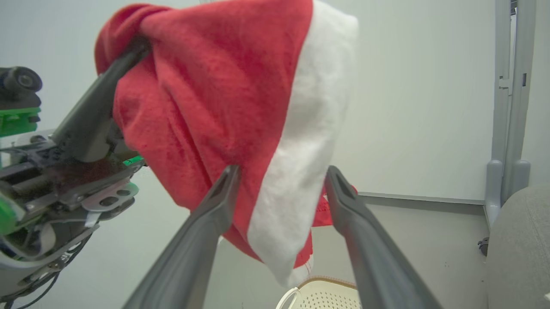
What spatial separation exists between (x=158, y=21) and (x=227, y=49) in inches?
1.50

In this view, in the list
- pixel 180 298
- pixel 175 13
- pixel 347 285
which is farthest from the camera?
pixel 347 285

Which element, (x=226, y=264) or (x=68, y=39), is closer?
(x=68, y=39)

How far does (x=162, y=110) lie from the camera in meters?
0.12

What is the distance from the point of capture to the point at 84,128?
0.12m

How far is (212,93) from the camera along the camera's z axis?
107 millimetres

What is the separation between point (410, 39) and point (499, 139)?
409mm

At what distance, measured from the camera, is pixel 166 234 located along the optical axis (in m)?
0.78

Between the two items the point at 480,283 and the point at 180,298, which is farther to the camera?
the point at 480,283

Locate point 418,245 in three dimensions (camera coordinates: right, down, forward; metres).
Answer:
(0.492, 0.307, 0.706)

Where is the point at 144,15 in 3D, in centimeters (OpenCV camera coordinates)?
(-6.7, -7.2, 10.4)

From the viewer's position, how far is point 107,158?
154 mm

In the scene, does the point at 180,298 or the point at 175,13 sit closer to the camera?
the point at 180,298

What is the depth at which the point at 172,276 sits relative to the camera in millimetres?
56

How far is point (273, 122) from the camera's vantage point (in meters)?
0.11

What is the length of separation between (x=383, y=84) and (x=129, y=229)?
999 millimetres

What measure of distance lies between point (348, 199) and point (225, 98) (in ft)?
0.24

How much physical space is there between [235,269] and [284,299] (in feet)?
1.23

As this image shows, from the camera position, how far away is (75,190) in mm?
129

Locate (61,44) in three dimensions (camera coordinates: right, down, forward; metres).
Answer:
(-0.575, -0.299, 0.531)

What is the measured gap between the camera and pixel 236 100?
0.344 ft

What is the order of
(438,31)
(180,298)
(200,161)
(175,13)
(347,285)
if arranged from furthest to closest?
1. (438,31)
2. (347,285)
3. (200,161)
4. (175,13)
5. (180,298)

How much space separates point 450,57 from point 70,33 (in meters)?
1.09
